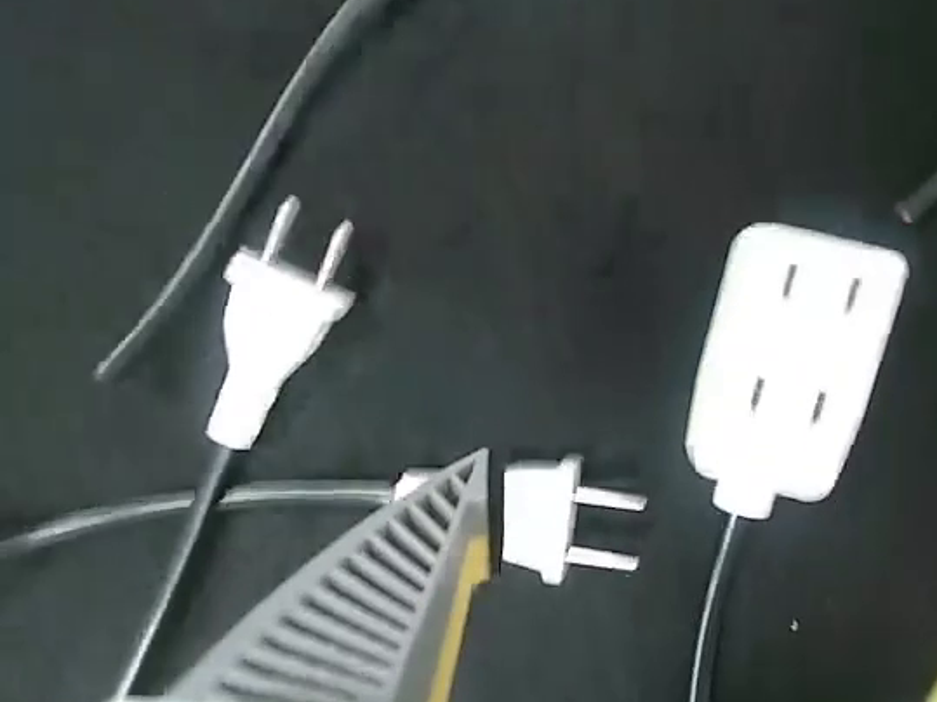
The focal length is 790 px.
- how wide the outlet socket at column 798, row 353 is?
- 3.1 centimeters.
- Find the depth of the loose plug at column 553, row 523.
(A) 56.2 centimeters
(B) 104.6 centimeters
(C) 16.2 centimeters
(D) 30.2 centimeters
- (C) 16.2 centimeters
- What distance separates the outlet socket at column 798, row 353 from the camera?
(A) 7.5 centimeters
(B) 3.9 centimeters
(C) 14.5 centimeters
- (C) 14.5 centimeters
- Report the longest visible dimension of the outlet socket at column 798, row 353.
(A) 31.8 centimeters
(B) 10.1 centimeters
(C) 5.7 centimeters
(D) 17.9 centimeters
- (C) 5.7 centimeters
